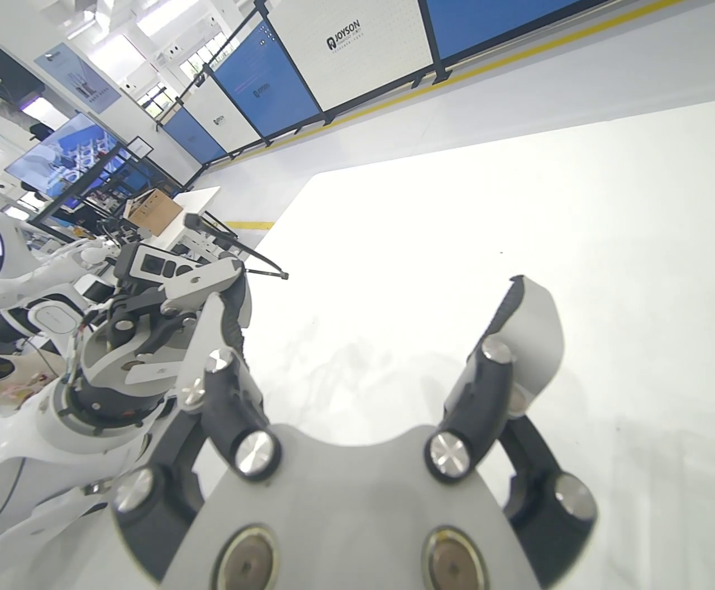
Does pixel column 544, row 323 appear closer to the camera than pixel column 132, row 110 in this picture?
Yes.
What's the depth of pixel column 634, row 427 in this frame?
17.8 cm.
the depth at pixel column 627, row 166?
27.7 cm.
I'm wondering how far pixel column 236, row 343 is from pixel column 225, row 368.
1.7 cm.
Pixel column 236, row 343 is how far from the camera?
9.4 cm.
